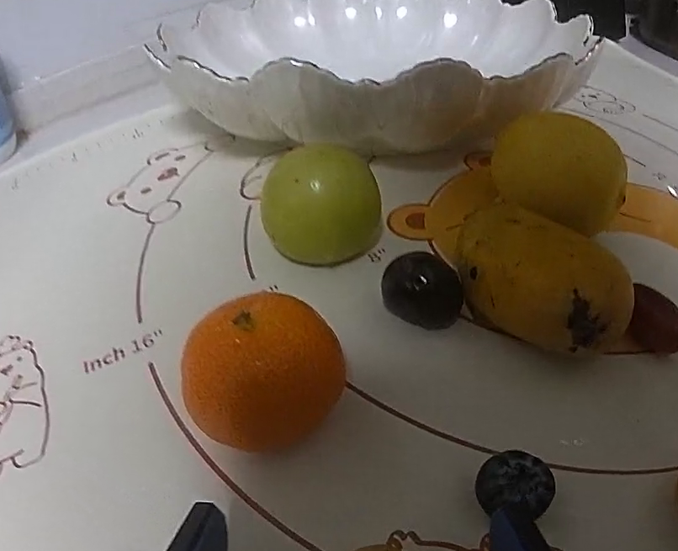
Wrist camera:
**Question:** What distance separates the surface at (410, 35) from the surface at (160, 276)? Tell me briefly.
**Answer:** Roughly 31 cm in a straight line.

**Question:** Which is farther away in this picture, the surface at (607, 384) or the surface at (344, 76)? Answer in a sentence.
**Answer:** The surface at (344, 76) is farther.

**Question:** Of the surface at (625, 349) and the surface at (410, 35), which one is farther from the camera? Answer in a sentence.
**Answer:** The surface at (410, 35) is further away.

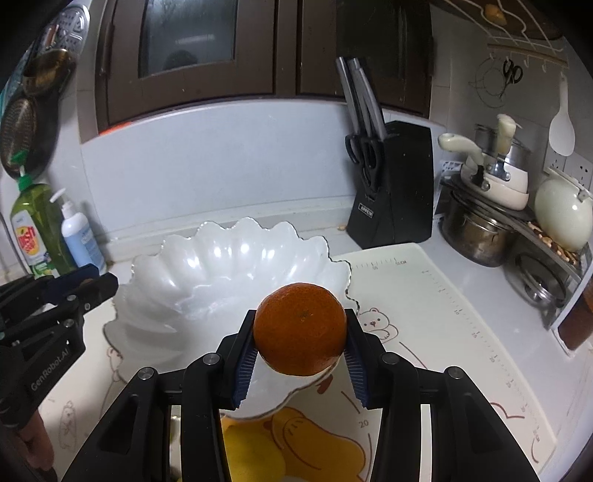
**Question:** What distance separates the surface at (440, 176) from the surface at (186, 291)? Tell me briefly.
**Answer:** Roughly 53 cm in a straight line.

**Question:** Which is farther away in this picture, the surface at (273, 111) or the surface at (440, 176)? Answer in a sentence.
**Answer:** The surface at (440, 176) is farther.

**Question:** Of the surface at (186, 291) and the surface at (375, 387), which one is farther from the camera? Answer in a sentence.
**Answer:** The surface at (186, 291) is further away.

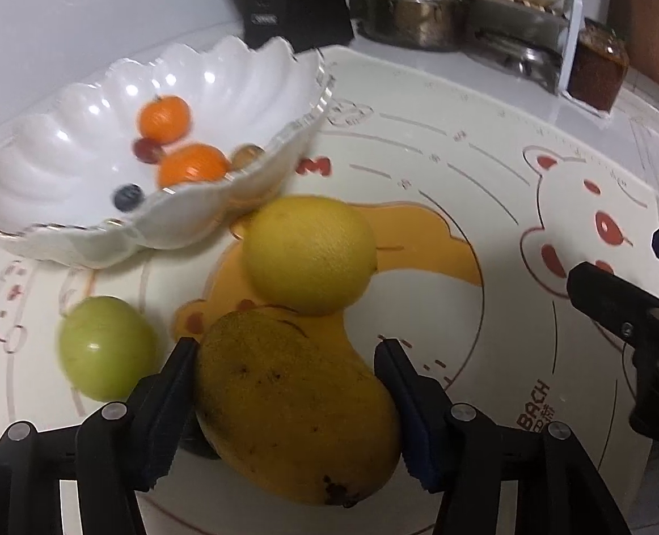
**Question:** What distance separates the surface at (326, 107) from the surface at (150, 108)? Tell me briefly.
**Answer:** Roughly 16 cm in a straight line.

**Question:** Which is farther away in this picture, the surface at (131, 65) or the surface at (326, 107)? Answer in a sentence.
**Answer:** The surface at (131, 65) is farther.

**Question:** Of the surface at (188, 147) and the surface at (150, 108), which one is farther from the camera? Answer in a sentence.
**Answer:** The surface at (150, 108) is further away.

